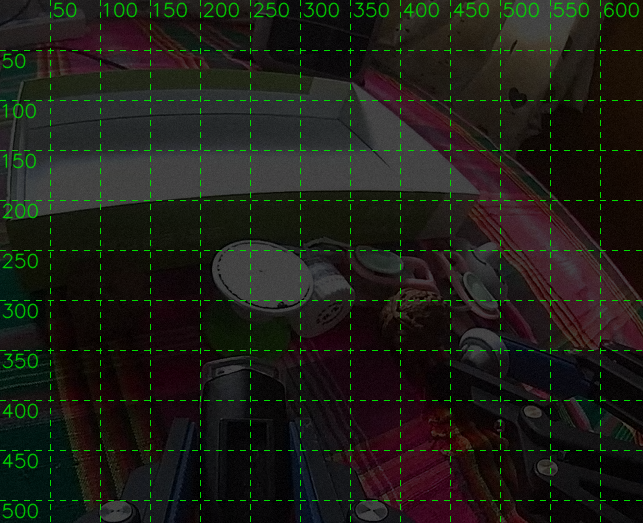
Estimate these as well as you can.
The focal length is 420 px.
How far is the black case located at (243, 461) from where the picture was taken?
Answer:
3.8 inches
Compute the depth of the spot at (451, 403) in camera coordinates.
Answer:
6.4 inches
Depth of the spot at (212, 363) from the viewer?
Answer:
4.8 inches
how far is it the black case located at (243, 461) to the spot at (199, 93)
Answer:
9.5 inches
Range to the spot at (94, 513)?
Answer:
2.4 inches
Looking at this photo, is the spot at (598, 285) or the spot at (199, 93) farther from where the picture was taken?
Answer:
The spot at (598, 285)
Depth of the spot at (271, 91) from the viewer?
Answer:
11.4 inches
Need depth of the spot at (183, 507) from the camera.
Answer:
3.1 inches
